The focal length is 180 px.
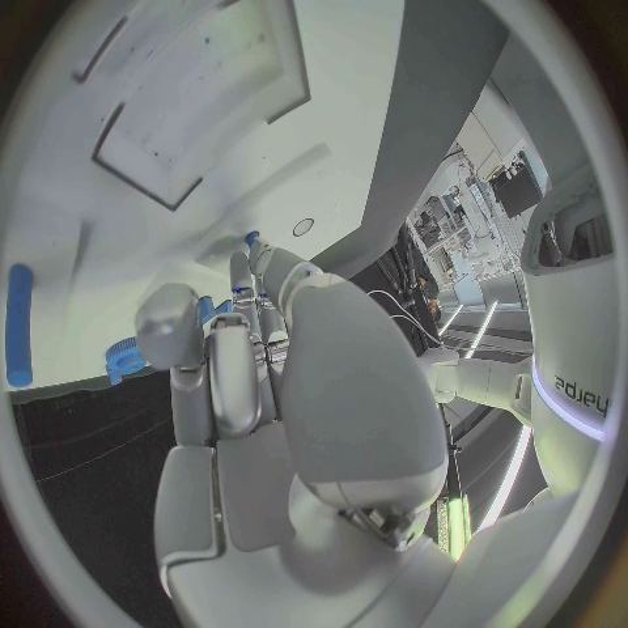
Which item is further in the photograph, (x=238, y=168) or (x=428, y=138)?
(x=428, y=138)

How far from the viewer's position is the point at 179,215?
78 mm

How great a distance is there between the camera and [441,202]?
2.554 metres

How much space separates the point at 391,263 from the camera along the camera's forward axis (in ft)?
2.158

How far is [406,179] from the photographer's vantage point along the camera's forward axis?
188mm

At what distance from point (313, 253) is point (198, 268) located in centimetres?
15.3

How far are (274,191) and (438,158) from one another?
237 millimetres

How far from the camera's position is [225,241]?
0.387 ft

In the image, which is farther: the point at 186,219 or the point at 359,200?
the point at 359,200

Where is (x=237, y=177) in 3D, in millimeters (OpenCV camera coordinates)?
(-38, -59, 81)

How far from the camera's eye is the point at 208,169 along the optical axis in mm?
54

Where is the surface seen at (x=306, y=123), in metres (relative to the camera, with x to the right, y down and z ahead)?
(0.000, -0.082, 0.074)

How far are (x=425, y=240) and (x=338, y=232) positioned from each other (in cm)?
366.4

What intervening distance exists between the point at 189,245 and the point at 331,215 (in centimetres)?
13.8

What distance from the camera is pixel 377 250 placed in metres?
0.483

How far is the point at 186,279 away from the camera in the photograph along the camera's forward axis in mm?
125

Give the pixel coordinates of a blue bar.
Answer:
(20, 326)
